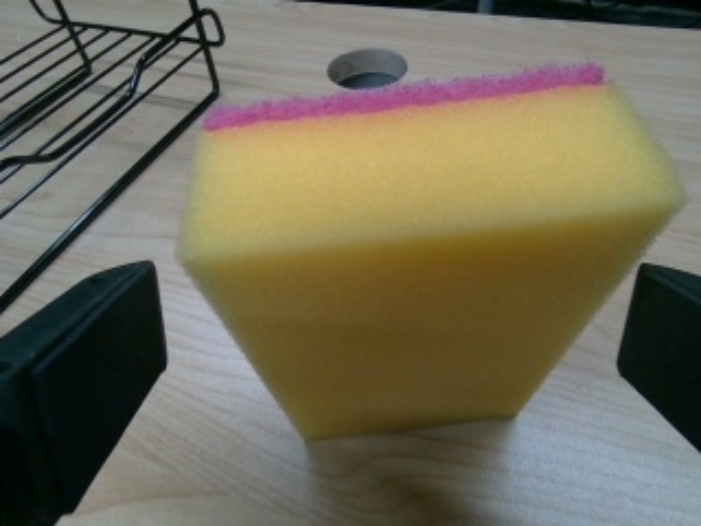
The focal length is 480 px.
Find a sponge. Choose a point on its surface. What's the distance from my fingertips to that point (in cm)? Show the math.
Where the fingertips would meet: at (389, 290), depth ≈ 11.2 cm
Sponge: at (426, 218), depth ≈ 6.4 cm
Forward = object depth − fingertip depth = 6.4 − 11.2 = -4.8 cm
Right of the fingertips ≈ 0.1 cm
Down from the fingertips ≈ -1.3 cm
Distance = √(forward² + right² + down²) = √((-4.8)² + 0.1² + (-1.3)²) = 5.0 cm
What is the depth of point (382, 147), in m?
0.073
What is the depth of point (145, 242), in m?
0.216
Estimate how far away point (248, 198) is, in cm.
6.9
